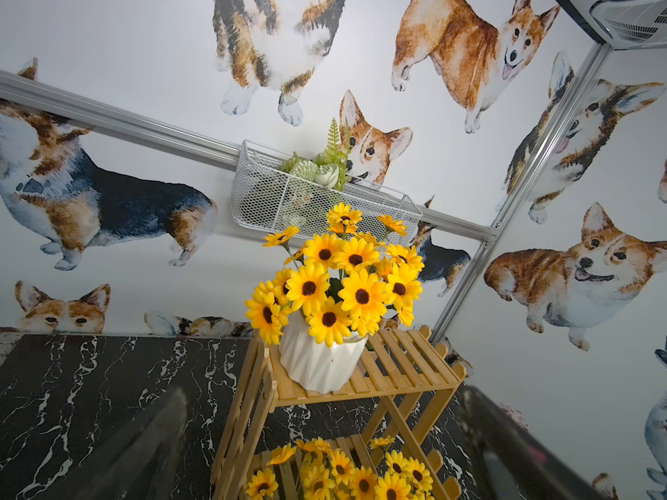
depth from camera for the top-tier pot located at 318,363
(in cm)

28.3 centimetres.

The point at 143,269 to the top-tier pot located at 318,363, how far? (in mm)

474 millimetres.

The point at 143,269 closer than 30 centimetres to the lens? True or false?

False.

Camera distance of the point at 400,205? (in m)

0.664 metres.

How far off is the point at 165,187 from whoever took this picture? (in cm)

51.4 centimetres.

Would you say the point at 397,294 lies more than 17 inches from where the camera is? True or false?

False.

